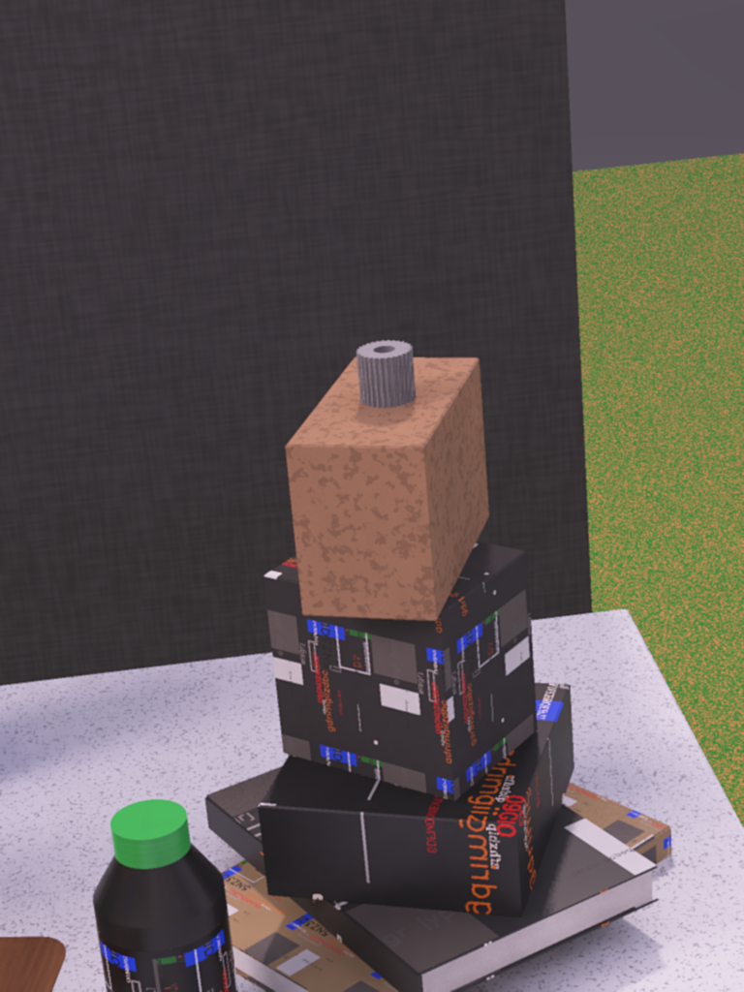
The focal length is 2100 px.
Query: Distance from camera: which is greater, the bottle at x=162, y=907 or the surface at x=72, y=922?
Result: The surface at x=72, y=922
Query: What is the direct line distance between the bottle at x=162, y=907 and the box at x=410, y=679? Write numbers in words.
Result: Fourteen centimetres
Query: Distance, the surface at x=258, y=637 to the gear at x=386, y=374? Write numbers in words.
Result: Fifty-four centimetres
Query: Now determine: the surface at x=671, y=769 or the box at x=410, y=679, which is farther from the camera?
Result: The surface at x=671, y=769
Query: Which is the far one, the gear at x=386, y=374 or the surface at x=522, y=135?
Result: The surface at x=522, y=135
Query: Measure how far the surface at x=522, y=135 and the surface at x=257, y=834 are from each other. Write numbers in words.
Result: Fifty centimetres
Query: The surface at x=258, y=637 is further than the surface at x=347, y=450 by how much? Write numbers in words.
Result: Fifty-five centimetres
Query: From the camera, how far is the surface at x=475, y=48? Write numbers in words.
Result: One hundred twenty-three centimetres
